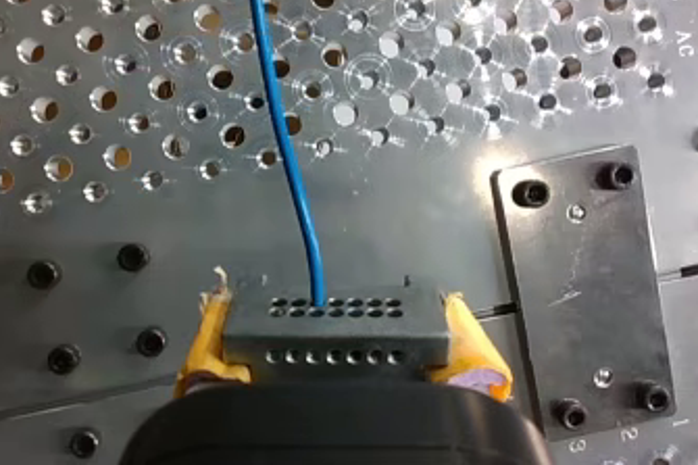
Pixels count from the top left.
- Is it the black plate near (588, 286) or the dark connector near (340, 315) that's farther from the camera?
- the black plate
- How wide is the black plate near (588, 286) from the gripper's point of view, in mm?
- 50 mm
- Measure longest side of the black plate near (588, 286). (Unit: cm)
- 10.0 cm
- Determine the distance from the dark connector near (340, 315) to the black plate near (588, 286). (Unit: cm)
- 14.2 cm
